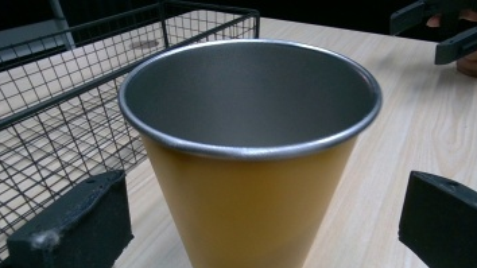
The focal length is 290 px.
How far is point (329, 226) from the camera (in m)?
0.190
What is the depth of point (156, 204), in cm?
20.8
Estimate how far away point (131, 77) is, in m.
0.099
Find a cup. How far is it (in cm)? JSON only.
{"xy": [249, 111], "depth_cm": 14.5}
